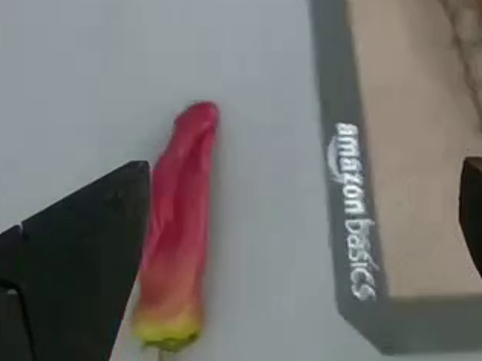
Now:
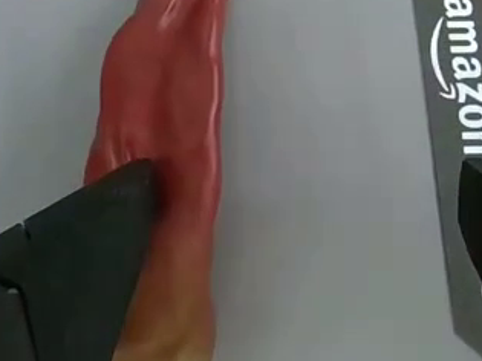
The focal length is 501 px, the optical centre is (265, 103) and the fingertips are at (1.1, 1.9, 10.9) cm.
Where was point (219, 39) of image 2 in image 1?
[209, 161]
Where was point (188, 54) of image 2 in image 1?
[192, 170]
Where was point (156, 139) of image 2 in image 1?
[176, 219]
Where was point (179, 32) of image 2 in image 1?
[187, 158]
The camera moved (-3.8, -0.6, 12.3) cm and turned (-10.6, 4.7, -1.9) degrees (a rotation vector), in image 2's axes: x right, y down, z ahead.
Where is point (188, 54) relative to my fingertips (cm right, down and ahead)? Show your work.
Same point in image 1: (192, 170)
Lens distortion: small
With the camera's turn undone = (192, 170) rotated by (10.6, -4.7, 1.9) degrees = (149, 74)
Parallax in x = 149 - 188 = -39 px
Pixels from centre = 149 - 265 = -116 px
Depth = (focal length · move right - pixels from centre · move ahead) / parallax = (501 · (-3.8) - (-116) · 12.3) / (-39) = (-1903.8 - (-1426.8)) / (-39) = -477 / (-39) = 12.2 cm
Right of the camera = (x - centre x) · depth / focal length = (188 - 265) · 12.2 / 501 = -1.9 cm
Down from the camera = (y - centre y) · depth / focal length = (54 - 103) · 12.2 / 501 = -1.2 cm
From the fingertips = (right, down, depth) - fingertips = (-1.9, -1.2, 12.2) - (1.1, 1.9, 10.9) = (-3.0, -3.1, 1.3) cm
Is that point where the fingertips would close? no
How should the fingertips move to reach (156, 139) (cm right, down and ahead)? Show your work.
Same point in image 1: (176, 219)
Lens distortion: small
With the camera's turn undone = (176, 219) rotated by (10.6, -4.7, 1.9) degrees = (133, 122)
Parallax in x = 133 - 156 = -23 px
Pixels from centre = 133 - 265 = -132 px
Depth = (focal length · move right - pixels from centre · move ahead) / parallax = (501 · (-3.8) - (-132) · 12.3) / (-23) = (-1903.8 - (-1623.6)) / (-23) = -280.2 / (-23) = 12.2 cm
Right of the camera = (x - centre x) · depth / focal length = (156 - 265) · 12.2 / 501 = -2.7 cm
Down from the camera = (y - centre y) · depth / focal length = (139 - 103) · 12.2 / 501 = 0.9 cm
From the fingertips = (right, down, depth) - fingertips = (-2.7, 0.9, 12.2) - (1.1, 1.9, 10.9) = (-3.8, -1.0, 1.3) cm
Is that point where the fingertips would close? no
